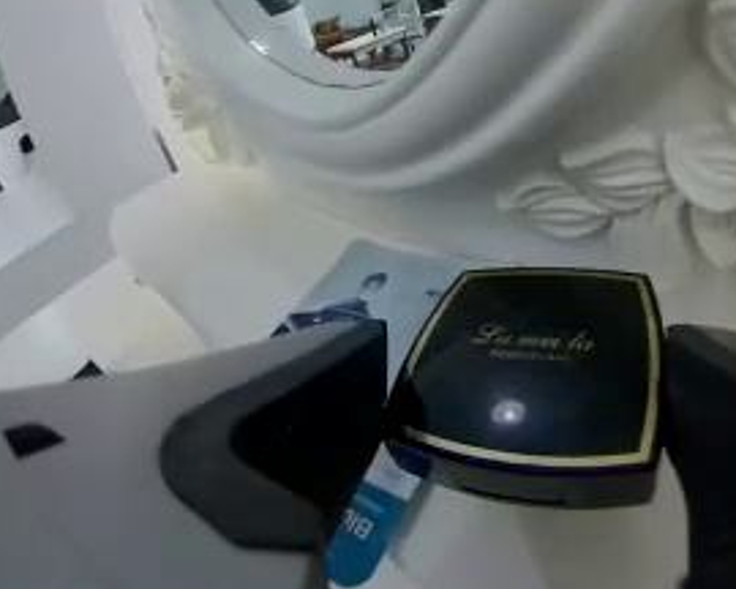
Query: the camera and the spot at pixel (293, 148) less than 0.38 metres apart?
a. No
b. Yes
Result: b
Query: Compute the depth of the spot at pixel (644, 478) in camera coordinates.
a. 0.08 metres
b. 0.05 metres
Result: a
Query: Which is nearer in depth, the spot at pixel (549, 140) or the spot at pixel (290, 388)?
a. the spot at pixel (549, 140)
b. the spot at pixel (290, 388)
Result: b
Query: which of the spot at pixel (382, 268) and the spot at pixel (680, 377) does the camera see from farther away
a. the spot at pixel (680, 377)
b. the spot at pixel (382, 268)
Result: b
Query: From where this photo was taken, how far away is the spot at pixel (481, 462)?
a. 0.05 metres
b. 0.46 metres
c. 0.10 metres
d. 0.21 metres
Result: c
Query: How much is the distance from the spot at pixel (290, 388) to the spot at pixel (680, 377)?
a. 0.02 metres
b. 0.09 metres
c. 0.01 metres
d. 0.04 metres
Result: b
